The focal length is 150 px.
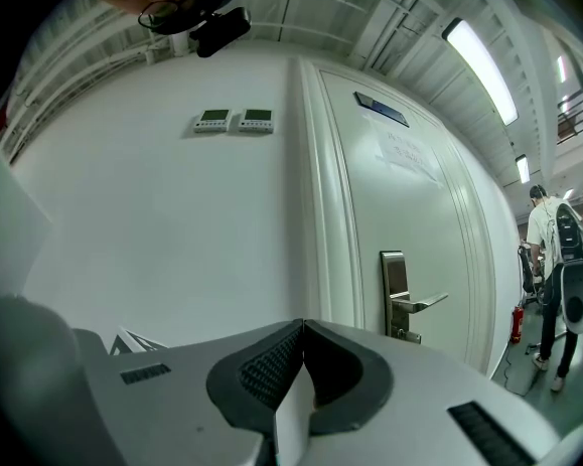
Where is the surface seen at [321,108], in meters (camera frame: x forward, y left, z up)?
(0.392, -0.085, 0.386)

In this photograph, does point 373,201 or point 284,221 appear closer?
point 284,221

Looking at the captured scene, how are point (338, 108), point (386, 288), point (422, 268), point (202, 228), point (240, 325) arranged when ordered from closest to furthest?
1. point (240, 325)
2. point (202, 228)
3. point (386, 288)
4. point (422, 268)
5. point (338, 108)

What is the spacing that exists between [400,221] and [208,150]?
492mm

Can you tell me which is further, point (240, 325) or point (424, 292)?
point (424, 292)

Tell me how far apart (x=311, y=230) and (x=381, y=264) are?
180mm

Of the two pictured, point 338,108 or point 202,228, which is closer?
point 202,228

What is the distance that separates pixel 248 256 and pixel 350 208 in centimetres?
23.4

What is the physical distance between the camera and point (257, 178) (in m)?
0.297

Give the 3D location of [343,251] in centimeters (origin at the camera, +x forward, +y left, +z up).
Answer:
(28.1, -10.1, -3.5)

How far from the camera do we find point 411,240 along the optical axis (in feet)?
1.098

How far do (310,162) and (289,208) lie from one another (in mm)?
106

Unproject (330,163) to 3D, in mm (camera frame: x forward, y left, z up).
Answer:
(332, -89, 163)

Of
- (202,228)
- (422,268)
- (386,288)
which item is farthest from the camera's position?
(422,268)

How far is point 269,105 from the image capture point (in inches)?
14.59

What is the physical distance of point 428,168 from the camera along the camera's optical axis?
45.5 centimetres

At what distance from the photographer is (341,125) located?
403 mm

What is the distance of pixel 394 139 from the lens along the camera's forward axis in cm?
45.0

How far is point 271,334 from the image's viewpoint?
7.0cm

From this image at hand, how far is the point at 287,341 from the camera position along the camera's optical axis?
0.228 feet

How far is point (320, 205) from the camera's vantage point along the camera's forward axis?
10.57 inches

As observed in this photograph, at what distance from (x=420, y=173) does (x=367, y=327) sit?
1.805ft

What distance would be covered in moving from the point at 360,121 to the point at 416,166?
0.260 metres
